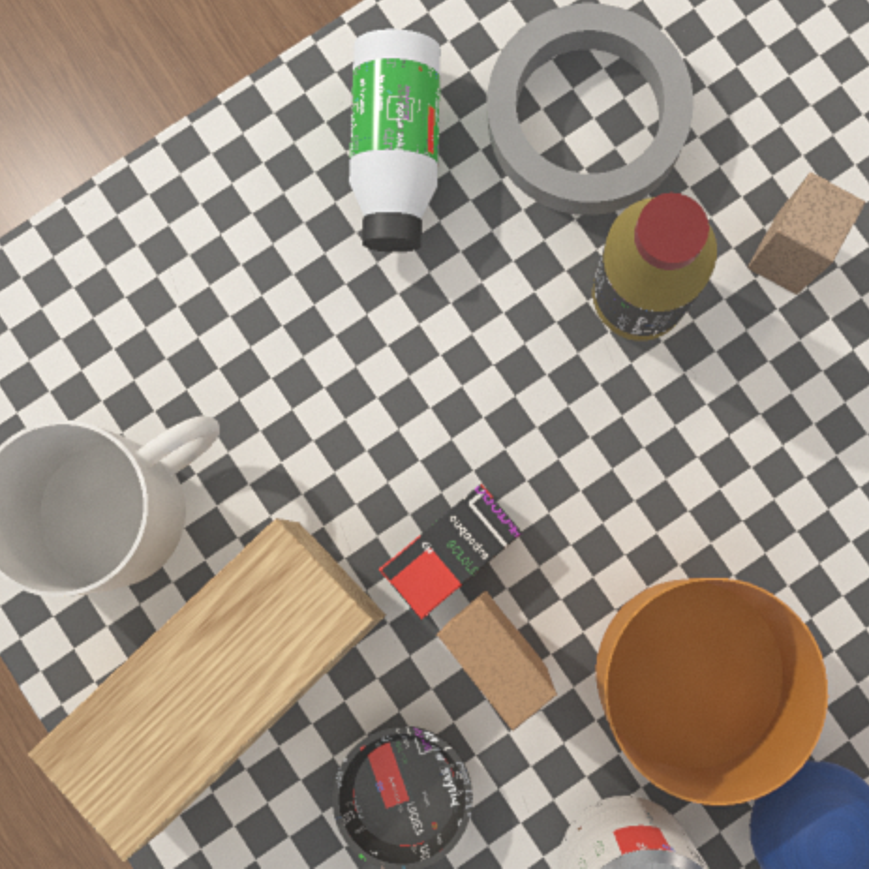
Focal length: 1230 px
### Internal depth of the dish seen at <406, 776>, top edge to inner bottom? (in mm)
15 mm

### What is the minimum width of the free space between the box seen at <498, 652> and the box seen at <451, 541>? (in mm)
9 mm

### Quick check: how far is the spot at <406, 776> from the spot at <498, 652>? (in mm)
154 mm

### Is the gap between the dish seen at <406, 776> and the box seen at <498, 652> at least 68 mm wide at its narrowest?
no

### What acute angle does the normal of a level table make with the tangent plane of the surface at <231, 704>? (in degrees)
90°

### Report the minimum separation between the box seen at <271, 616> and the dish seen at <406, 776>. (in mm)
36 mm

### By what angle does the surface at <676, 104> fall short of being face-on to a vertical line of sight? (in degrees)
0°

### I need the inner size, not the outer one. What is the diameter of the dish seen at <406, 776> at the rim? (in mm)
61 mm

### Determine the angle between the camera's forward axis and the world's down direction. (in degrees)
7°

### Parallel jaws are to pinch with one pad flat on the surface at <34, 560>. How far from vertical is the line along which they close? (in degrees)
88°

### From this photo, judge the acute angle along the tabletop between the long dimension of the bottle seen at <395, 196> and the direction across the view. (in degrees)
89°

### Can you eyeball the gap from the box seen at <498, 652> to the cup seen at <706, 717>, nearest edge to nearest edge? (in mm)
23 mm

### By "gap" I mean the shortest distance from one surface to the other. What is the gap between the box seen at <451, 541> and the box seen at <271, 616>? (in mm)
13 mm

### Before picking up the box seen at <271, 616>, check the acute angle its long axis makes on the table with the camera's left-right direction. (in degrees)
44°

